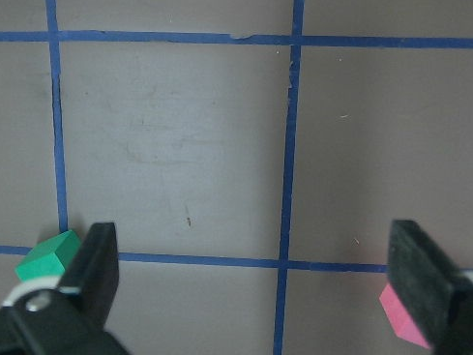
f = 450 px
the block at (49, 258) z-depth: 45.0 centimeters.
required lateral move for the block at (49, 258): Left.
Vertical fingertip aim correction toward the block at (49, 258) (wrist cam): Down.
